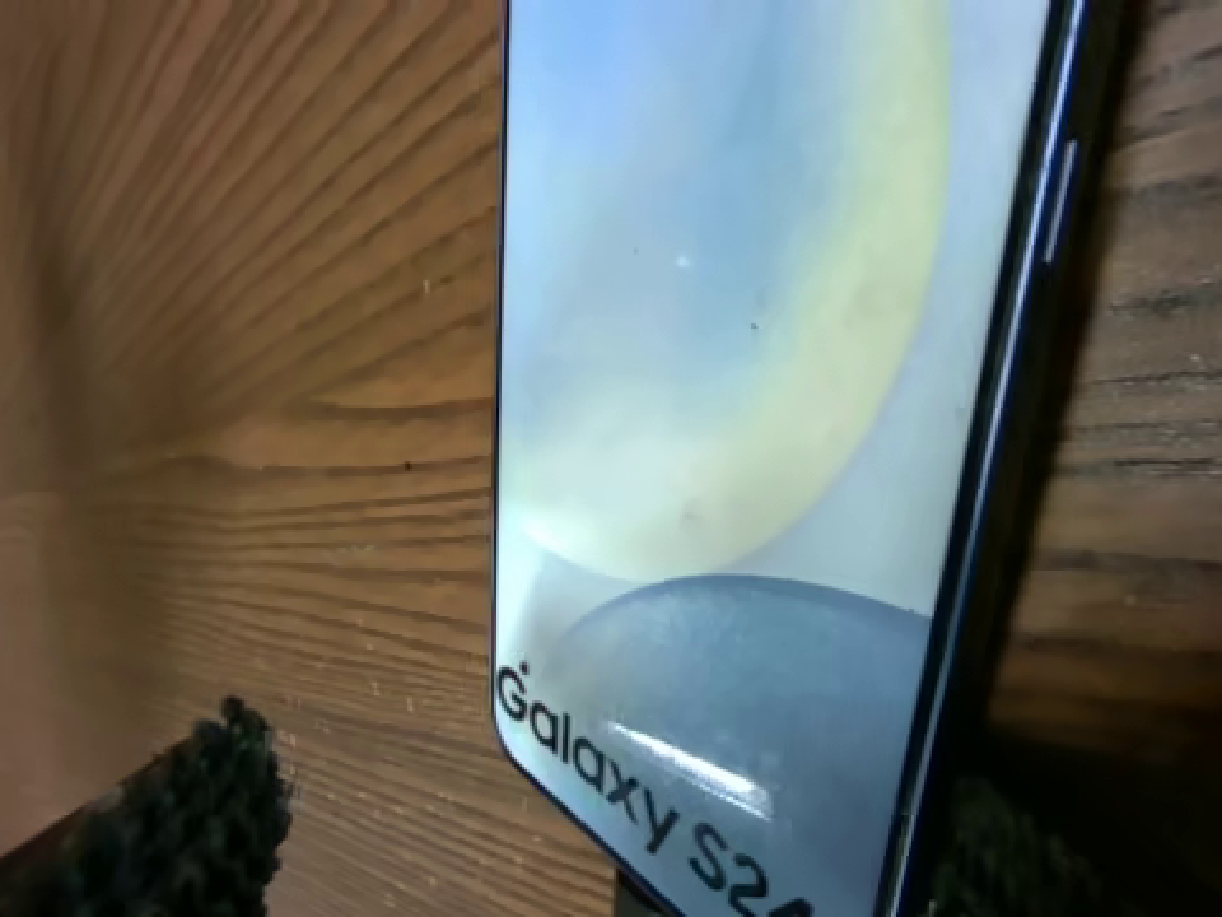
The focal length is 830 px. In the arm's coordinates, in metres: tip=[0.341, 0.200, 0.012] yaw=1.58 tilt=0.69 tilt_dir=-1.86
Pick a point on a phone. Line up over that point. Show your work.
Phone: pixel (752, 385)
Where the gripper would land: (681, 708)
Error right in the picture ≈ 0.006 m
Error up in the picture ≈ 0.041 m
Picture right, in the arm's axes = (cos(yaw), sin(yaw)) = (cos(1.58), sin(1.58)) = (-0.009, 1.000)
Picture up, in the arm's axes = (-sin(yaw), cos(yaw)) = (-1.000, -0.009)
Move = error right * picture right + error up * picture up = 0.006 * (-0.009, 1.000) + 0.041 * (-1.000, -0.009) = (-0.041, 0.006) m
Target = tip + move = (0.341, 0.200) + (-0.041, 0.006) = (0.300, 0.206) m
Length of the move = sqrt((-0.041)^2 + 0.006^2) = 0.041 m
Lined up before moving (within 0.02 m)? 0.041 >= 0.02, so no
